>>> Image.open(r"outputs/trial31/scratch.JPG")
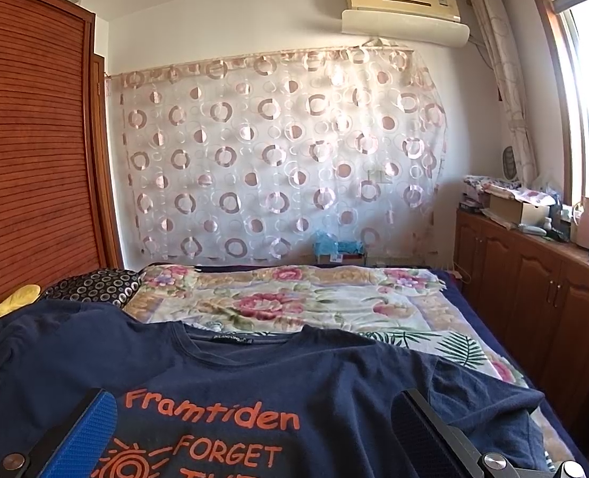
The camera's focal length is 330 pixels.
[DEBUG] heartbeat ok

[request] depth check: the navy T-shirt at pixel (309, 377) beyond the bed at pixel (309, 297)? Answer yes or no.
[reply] No
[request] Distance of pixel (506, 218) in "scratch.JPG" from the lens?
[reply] It's 152.0cm away.
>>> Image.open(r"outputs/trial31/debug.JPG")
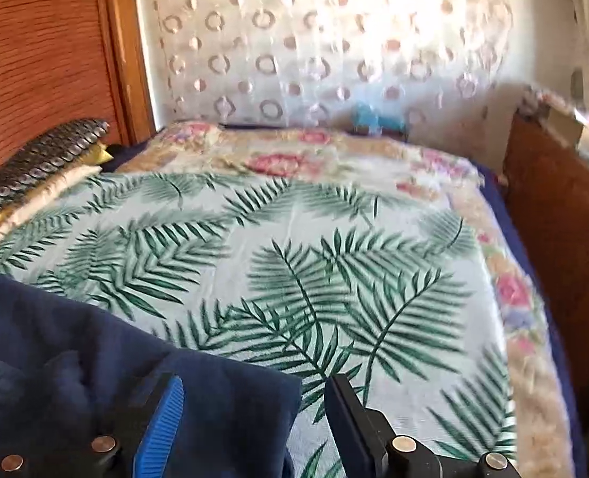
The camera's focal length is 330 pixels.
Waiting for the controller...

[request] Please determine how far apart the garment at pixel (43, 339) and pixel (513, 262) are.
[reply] Around 92.8cm.
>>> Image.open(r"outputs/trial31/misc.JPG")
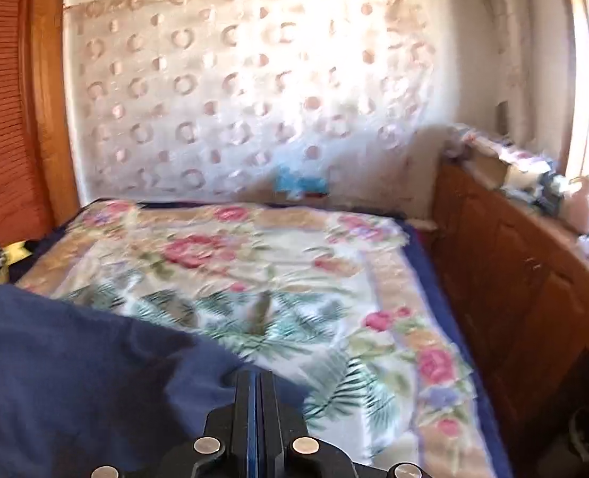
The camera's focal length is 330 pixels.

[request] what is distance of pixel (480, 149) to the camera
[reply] Roughly 143.5cm.
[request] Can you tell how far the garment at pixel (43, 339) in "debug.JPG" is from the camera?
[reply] The depth is 15.1cm.
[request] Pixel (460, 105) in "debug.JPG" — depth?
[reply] Estimated at 172.7cm.
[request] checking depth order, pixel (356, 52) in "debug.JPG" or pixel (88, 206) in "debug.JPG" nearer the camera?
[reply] Pixel (88, 206) in "debug.JPG", by the look of it.
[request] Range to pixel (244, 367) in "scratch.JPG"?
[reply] Somewhere near 34.5cm.
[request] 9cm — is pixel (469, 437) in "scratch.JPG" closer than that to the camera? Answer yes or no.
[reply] No
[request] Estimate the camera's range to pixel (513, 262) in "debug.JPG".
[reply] That's 73.5cm.
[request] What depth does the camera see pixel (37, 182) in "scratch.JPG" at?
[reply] 95.8cm.
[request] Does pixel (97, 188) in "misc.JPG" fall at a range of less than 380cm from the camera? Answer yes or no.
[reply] Yes
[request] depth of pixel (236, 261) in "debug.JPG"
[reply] Around 25.8cm.
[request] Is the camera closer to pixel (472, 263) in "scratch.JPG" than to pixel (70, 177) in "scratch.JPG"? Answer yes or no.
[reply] No
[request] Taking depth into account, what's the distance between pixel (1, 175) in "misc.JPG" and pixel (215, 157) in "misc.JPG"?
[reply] approx 130.8cm
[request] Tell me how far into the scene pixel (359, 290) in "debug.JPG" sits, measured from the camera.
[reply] Pixel (359, 290) in "debug.JPG" sits about 23.2cm away.
